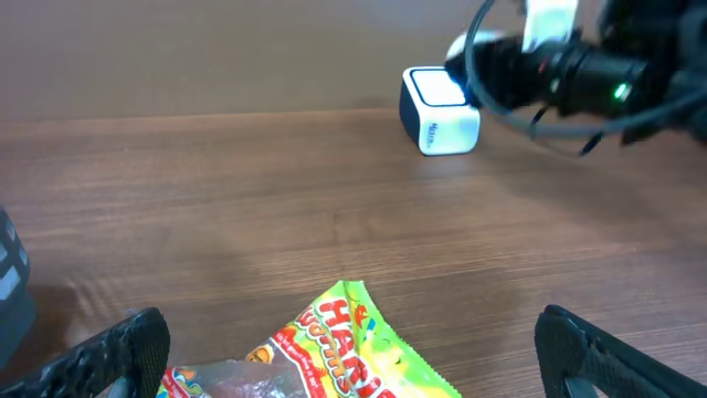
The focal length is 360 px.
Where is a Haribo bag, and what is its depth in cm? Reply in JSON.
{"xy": [344, 343], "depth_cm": 23.3}
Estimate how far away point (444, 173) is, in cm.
46.9
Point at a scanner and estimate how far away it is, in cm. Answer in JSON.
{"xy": [439, 111], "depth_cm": 47.8}
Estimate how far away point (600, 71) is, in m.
0.273
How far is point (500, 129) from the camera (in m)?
0.586
